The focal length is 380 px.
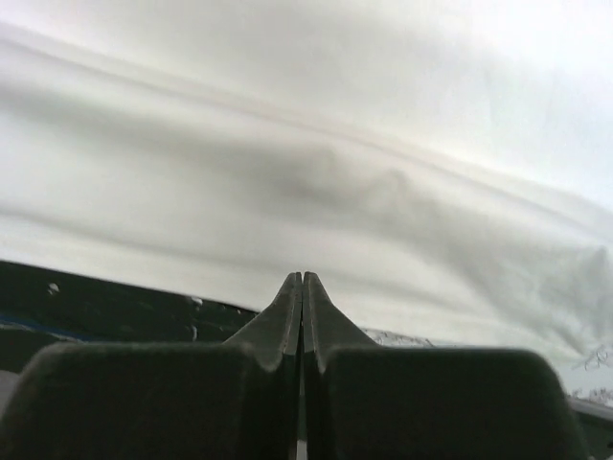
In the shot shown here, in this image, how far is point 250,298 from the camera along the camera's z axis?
226 mm

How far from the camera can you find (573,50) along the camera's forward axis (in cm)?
15.2

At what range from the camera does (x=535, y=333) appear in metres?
0.23

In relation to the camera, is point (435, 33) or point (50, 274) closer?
point (435, 33)

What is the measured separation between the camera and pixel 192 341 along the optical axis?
0.25 metres

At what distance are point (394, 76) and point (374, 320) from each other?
0.453 feet

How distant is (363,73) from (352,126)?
0.074 feet

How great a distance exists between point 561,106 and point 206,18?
0.16 metres

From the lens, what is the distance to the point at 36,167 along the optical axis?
0.630 ft

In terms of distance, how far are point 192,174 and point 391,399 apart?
17.5cm

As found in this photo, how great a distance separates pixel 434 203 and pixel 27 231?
0.22 m

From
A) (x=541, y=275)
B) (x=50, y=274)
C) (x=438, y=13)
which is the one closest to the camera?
(x=438, y=13)

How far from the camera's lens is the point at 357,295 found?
0.720 ft

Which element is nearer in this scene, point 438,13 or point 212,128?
point 438,13

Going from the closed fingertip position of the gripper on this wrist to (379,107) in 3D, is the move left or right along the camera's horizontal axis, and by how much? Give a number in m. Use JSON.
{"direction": "right", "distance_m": 0.034}

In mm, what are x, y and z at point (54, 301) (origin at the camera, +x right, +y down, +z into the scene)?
(-165, 44, 243)

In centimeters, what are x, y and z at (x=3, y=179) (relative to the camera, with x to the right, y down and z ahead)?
(-16.1, -2.9, 19.7)

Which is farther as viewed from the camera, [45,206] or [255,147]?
[45,206]

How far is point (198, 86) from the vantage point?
16.7 cm

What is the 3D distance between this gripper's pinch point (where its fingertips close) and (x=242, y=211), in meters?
0.07

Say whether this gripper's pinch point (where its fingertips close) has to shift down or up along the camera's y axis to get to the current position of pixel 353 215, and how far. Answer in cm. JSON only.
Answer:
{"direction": "up", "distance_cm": 2.9}

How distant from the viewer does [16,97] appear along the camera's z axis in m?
0.17

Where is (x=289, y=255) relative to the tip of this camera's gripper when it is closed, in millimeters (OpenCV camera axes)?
(-8, -7, 59)

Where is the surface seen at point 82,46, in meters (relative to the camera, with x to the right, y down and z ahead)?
(-0.098, -0.082, 0.162)

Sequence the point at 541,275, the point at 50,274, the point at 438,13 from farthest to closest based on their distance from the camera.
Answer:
the point at 50,274, the point at 541,275, the point at 438,13

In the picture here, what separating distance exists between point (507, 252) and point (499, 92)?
0.08m

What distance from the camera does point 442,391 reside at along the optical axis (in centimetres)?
3.2
